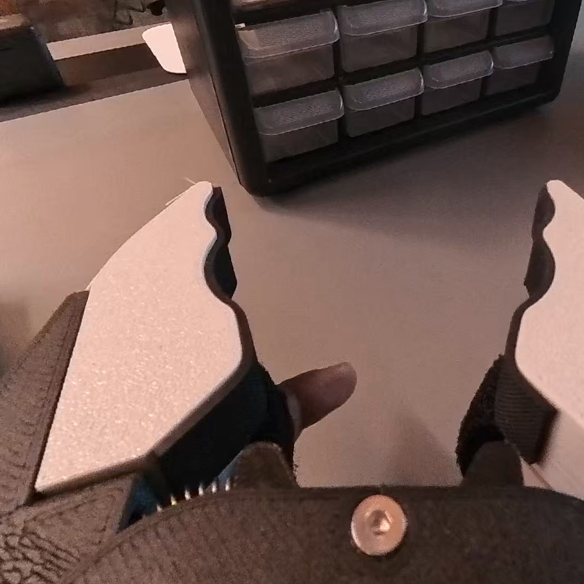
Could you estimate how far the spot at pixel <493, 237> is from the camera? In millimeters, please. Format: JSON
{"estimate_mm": 245}
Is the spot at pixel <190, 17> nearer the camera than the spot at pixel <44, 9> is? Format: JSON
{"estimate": true}
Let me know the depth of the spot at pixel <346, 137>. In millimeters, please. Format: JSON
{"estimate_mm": 294}
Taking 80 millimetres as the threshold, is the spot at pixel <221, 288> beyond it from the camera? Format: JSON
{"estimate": true}
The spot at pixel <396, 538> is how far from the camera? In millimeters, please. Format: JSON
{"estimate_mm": 55}
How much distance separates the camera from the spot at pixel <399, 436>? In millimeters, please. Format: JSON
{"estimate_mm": 187}
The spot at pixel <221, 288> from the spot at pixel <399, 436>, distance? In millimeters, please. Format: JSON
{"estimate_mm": 116}
